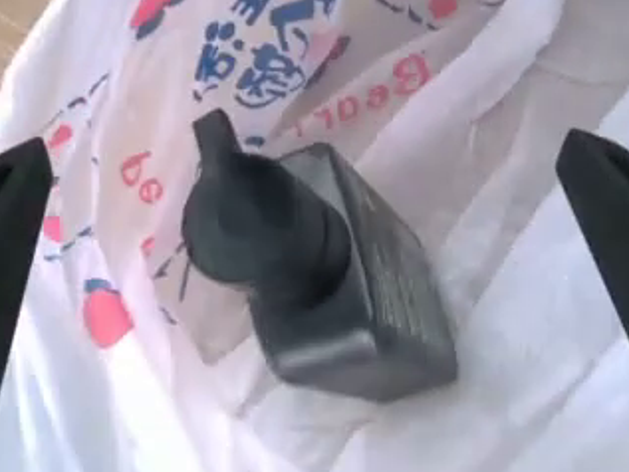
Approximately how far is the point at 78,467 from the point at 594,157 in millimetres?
167

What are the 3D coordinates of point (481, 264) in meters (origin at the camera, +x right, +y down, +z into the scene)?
(0.063, 0.011, 0.259)

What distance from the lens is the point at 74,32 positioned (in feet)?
0.62

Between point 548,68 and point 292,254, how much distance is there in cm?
17.7

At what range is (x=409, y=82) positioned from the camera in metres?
0.29

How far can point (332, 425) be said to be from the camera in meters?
0.25

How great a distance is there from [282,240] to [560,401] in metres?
0.10

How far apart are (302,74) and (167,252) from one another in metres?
0.10

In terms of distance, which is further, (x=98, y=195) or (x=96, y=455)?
(x=98, y=195)

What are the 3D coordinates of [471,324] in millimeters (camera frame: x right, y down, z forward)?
(55, 31, 242)

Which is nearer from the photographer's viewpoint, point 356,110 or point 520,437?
point 520,437

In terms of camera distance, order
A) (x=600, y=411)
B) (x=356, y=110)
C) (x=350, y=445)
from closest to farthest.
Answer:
(x=600, y=411), (x=350, y=445), (x=356, y=110)

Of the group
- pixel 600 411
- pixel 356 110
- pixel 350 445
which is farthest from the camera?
pixel 356 110

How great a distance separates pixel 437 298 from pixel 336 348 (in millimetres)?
84

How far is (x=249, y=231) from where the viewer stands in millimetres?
153

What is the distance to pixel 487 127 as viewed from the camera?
28.4cm

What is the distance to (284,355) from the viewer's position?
182 millimetres

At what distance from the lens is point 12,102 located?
191mm

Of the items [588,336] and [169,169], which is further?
[169,169]

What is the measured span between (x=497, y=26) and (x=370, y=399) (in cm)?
16.8

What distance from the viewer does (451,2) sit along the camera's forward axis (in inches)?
11.99

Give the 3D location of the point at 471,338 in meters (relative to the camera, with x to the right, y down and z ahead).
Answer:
(0.054, 0.036, 0.238)

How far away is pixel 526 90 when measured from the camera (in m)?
0.28
